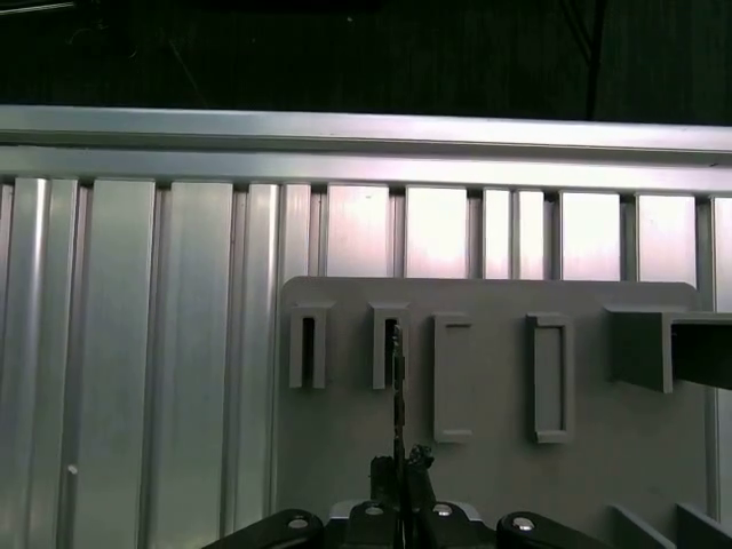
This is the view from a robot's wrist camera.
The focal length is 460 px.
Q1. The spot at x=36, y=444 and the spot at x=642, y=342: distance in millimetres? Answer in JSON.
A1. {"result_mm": 286}

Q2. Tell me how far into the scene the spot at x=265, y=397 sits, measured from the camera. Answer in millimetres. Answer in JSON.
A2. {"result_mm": 221}

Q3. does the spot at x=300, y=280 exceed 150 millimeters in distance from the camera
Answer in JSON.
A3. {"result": true}

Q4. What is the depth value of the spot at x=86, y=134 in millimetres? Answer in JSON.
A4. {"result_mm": 224}

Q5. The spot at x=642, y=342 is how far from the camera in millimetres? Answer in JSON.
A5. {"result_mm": 196}

